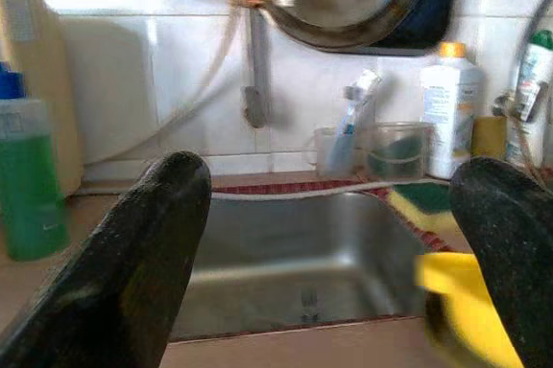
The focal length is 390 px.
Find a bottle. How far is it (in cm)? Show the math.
Position in the image: (449, 82)
Edge pixels: (423, 110), (475, 110)
Apparent size = 475 - 423 = 52 px
Actual size ~ 8.4 cm
Depth = focal length * actual size / apparent size = 390 * 8.4 / 52 = 63.0 cm
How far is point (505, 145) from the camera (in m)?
0.72
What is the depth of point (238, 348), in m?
0.29
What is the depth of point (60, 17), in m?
0.59
